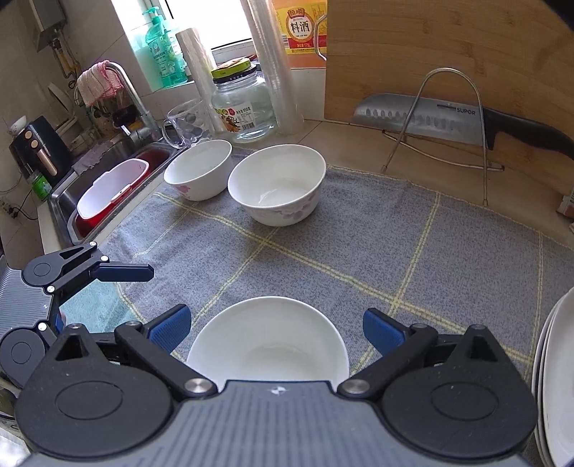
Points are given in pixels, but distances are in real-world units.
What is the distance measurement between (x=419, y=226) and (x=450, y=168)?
12.4cm

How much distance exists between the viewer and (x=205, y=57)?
41.2cm

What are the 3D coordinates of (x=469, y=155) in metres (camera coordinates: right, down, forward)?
(0.283, -0.134, 0.305)

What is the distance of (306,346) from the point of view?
0.20 metres

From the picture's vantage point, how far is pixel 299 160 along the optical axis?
310 mm

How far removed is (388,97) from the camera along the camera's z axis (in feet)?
0.87

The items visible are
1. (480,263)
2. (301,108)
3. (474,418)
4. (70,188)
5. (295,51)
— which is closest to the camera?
(474,418)

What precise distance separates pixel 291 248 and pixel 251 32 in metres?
0.34

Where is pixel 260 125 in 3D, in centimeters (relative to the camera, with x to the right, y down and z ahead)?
(-3.2, -21.7, 44.8)

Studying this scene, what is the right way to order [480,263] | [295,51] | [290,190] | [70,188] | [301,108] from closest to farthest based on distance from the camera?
[480,263]
[290,190]
[295,51]
[301,108]
[70,188]

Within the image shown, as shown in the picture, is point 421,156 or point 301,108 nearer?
point 421,156

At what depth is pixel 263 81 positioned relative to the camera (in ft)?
1.34

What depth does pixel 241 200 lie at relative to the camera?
0.29m

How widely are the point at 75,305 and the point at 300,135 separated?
0.46 meters

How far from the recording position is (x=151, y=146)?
24.63 inches

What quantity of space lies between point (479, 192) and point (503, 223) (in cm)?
5.6

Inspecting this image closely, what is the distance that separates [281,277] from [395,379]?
203 millimetres

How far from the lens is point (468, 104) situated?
20.5 cm

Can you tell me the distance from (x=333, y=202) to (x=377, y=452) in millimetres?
296

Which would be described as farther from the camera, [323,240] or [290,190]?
[290,190]

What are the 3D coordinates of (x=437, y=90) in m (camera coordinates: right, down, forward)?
(0.179, -0.174, 0.223)

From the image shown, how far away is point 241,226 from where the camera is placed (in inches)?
12.48

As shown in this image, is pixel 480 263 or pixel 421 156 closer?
pixel 480 263
